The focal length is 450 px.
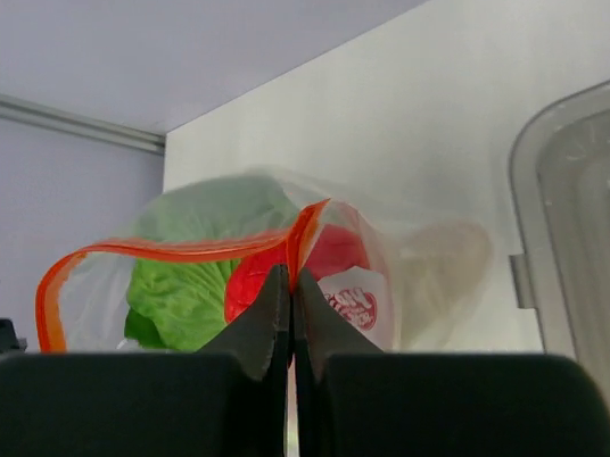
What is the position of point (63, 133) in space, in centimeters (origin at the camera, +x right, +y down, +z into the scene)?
(-40.6, -16.0, 73.0)

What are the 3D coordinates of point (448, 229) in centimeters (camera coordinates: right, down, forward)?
(13.2, 0.0, 41.1)

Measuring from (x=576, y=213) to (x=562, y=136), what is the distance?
7.1 cm

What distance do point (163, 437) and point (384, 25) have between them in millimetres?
523

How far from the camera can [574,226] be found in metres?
0.33

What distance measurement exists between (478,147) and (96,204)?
63.4cm

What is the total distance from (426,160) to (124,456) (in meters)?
0.43

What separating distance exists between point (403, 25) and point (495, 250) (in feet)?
0.85

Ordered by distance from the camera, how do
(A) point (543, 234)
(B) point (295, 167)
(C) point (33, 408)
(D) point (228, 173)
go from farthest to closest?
(D) point (228, 173) → (B) point (295, 167) → (A) point (543, 234) → (C) point (33, 408)

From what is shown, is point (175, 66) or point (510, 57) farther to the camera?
point (175, 66)

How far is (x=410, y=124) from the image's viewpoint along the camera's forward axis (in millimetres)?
451

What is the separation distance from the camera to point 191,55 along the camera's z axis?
546mm

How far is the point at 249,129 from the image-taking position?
2.089 ft

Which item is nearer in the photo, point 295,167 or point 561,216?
point 561,216

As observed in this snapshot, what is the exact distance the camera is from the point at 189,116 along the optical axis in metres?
0.73

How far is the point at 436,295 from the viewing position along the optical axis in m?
0.41

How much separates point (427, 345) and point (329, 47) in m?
0.36

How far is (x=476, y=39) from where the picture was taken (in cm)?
40.8

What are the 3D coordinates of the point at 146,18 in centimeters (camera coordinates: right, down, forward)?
(-17.2, -22.9, 47.0)

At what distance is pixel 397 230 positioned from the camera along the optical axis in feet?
1.47

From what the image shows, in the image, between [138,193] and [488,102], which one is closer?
[488,102]

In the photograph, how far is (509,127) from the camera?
38.0cm

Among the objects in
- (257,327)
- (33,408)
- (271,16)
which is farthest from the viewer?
(271,16)
